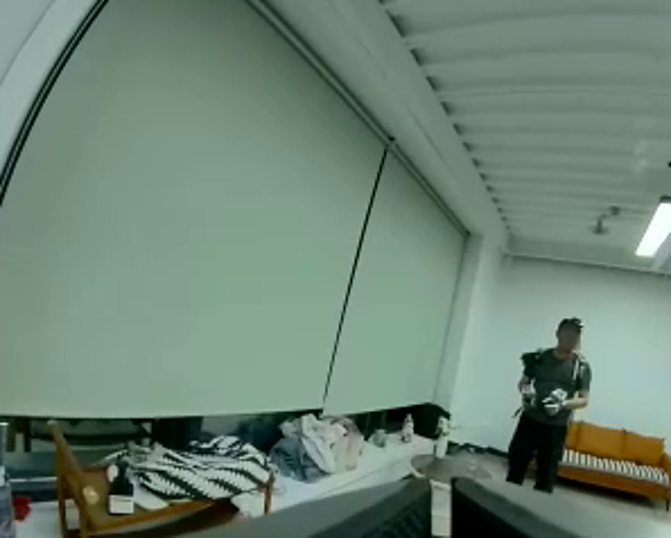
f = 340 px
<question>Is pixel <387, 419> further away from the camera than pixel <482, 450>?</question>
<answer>No.</answer>
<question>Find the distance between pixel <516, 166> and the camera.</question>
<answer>Roughly 8.8 ft.</answer>
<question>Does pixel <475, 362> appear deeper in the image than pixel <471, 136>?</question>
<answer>Yes.</answer>
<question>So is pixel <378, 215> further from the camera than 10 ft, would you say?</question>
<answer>No.</answer>
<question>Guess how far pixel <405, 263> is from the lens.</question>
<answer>Roughly 9.0 ft.</answer>
